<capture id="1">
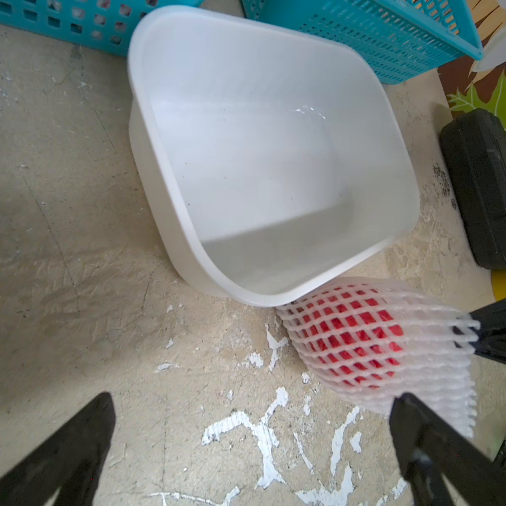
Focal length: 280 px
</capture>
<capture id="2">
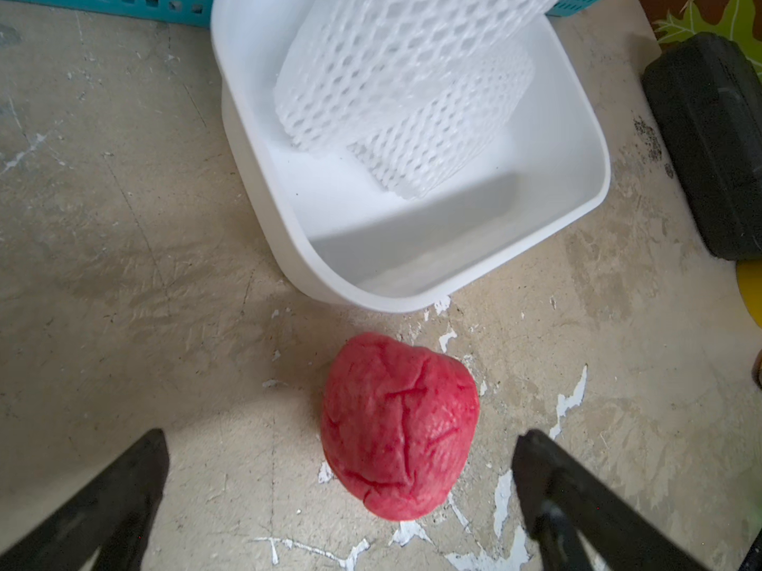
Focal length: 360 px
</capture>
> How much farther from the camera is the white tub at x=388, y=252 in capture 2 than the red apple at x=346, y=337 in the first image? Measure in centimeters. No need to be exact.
4 cm.
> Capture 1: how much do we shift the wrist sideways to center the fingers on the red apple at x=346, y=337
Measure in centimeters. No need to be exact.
Right: 6 cm.
